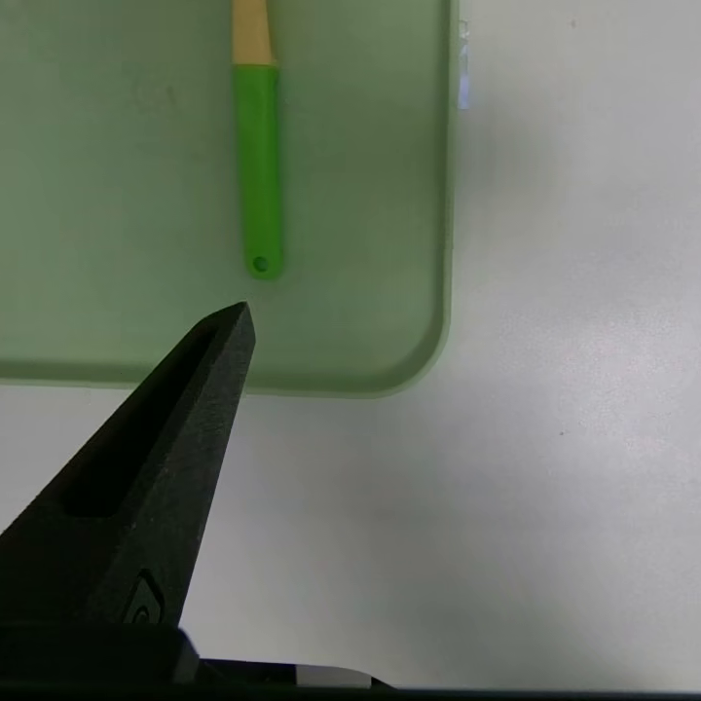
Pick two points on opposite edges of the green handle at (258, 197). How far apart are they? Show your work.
Real span ~ 7.6 cm
Opposite edges: (254, 65), (262, 278)
Span in pixels = sqrt((262 - 254)**2 + (278 - 65)**2) = 213 px
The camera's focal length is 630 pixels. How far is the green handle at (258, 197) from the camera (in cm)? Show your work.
Depth = focal length * real span / span in pixels = 630 * 7.6 / 213 = 22.5 cm
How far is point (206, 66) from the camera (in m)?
0.23
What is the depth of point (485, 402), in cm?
26.4
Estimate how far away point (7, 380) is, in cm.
26.6
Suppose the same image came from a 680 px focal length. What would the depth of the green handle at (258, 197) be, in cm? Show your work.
Depth = focal length * real span / span in pixels = 680 * 7.6 / 213 = 24.3 cm
